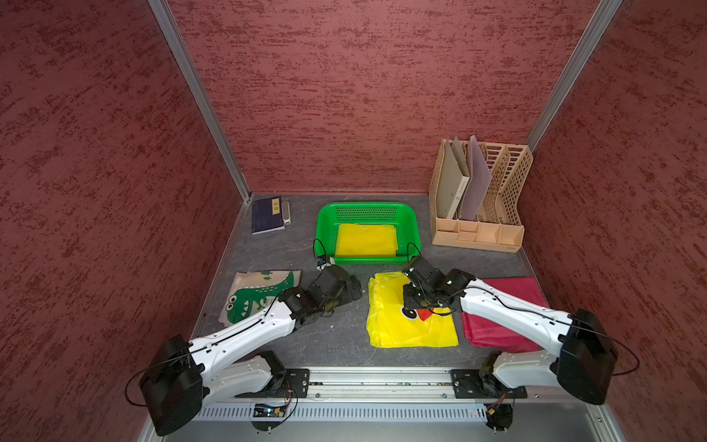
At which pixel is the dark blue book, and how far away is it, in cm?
(266, 216), 113.5 cm
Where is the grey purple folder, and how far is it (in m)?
(481, 173), 0.951 m
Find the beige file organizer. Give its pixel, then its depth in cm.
(476, 190), 101.5 cm
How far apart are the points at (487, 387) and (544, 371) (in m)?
0.210
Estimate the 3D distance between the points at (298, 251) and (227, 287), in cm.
27.0
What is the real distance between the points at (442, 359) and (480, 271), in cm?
35.5
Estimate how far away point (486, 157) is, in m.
0.999
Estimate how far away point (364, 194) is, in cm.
124.6
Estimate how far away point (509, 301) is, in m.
0.504
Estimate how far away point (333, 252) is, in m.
1.018
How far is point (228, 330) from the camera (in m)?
0.475
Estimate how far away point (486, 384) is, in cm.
65.9
